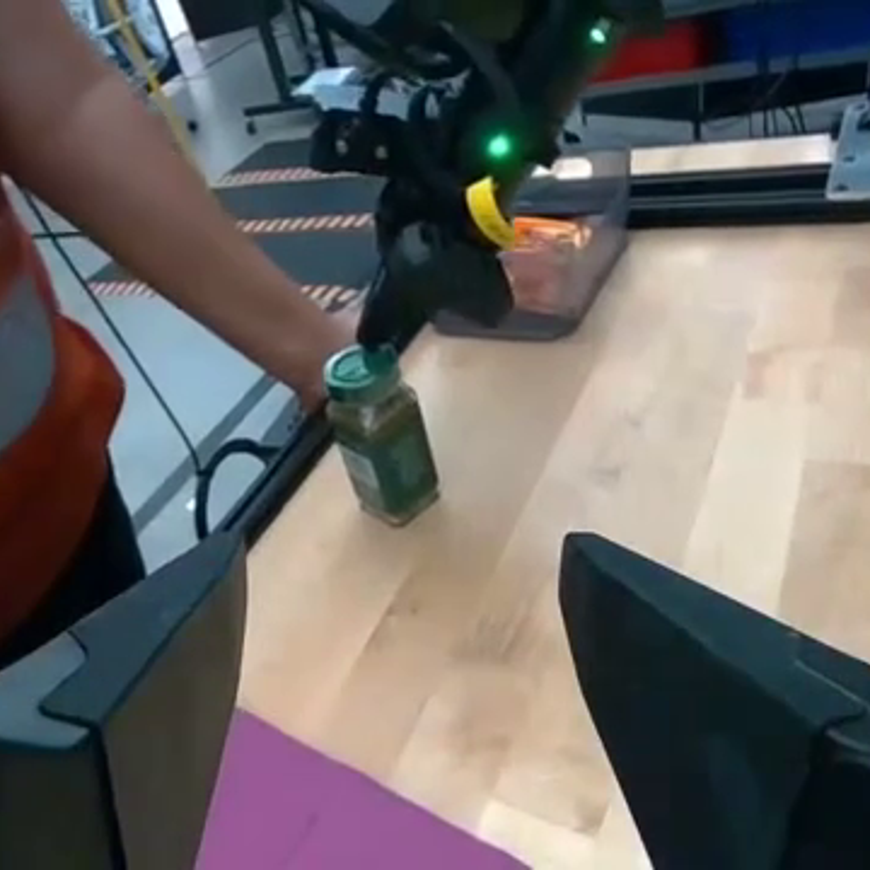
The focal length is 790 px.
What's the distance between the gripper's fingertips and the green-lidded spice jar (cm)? About 36.9 centimetres.
